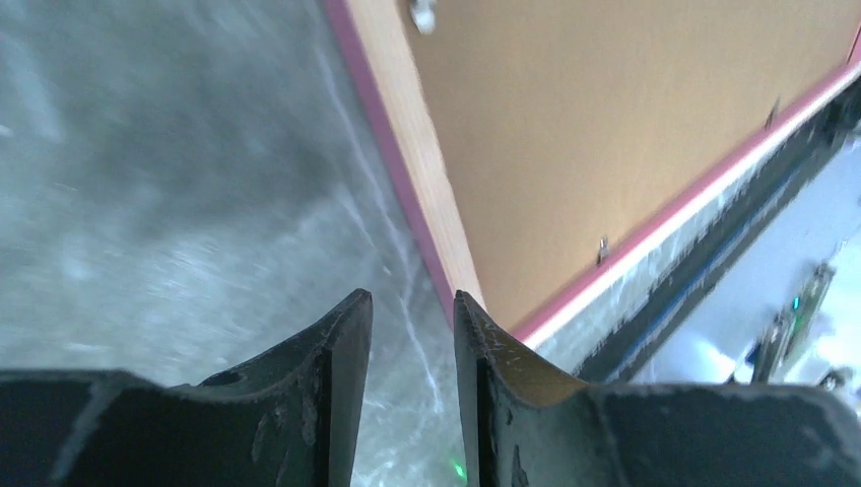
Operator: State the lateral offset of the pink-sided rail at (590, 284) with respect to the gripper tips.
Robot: 0.11 metres right.
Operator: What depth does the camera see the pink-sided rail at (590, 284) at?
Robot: Depth: 0.29 metres.
